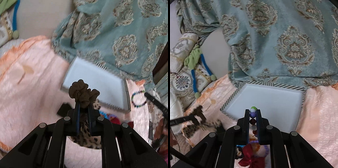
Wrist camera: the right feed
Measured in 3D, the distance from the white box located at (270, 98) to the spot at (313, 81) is 23 centimetres.
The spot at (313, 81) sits 30 centimetres from the camera.
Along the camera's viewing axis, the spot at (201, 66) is 81 centimetres out.
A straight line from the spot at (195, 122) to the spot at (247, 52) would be 47 centimetres long.
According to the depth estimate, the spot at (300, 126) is 19 centimetres from the camera.
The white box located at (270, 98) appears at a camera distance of 35 centimetres.
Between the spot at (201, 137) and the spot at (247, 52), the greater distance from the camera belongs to the spot at (247, 52).
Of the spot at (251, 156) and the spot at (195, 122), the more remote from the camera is the spot at (195, 122).
